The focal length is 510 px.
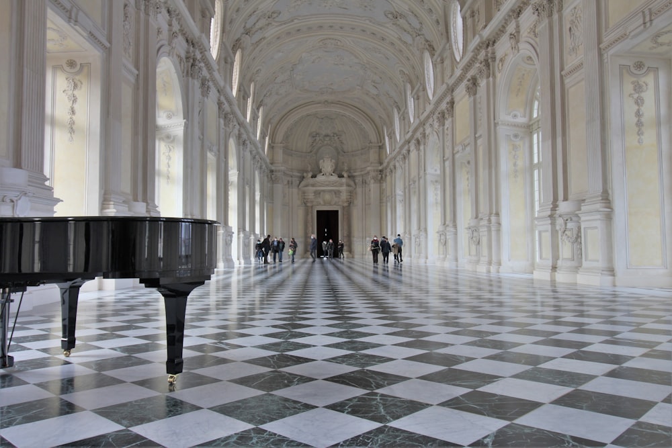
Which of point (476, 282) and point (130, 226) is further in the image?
point (476, 282)

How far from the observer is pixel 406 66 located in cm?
2438

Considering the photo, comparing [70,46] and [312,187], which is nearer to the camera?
[70,46]

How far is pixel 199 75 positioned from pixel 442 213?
1002cm

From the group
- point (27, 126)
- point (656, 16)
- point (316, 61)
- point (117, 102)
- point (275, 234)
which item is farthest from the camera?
point (275, 234)

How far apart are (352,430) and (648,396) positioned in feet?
4.50

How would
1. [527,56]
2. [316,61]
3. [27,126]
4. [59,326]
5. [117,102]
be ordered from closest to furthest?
1. [59,326]
2. [27,126]
3. [117,102]
4. [527,56]
5. [316,61]

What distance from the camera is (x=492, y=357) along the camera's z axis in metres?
3.06

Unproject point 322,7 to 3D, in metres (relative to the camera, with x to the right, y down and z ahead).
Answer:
(-0.59, -9.29, 21.73)

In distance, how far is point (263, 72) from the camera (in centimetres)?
2589

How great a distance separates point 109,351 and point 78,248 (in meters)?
1.00

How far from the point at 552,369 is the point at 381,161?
109ft

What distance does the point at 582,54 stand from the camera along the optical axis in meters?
9.22

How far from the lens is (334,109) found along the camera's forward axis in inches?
1341

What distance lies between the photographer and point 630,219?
8.33 meters

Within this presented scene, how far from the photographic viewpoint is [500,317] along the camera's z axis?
4844 mm

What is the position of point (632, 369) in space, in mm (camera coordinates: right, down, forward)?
(1604, 787, 2742)

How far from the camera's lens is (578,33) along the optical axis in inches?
372

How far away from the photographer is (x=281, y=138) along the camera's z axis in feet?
115

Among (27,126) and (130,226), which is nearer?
(130,226)

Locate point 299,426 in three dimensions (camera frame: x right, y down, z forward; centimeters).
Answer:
(-14, 77, 192)

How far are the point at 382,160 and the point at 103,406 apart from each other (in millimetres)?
33797

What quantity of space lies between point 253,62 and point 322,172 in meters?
13.5
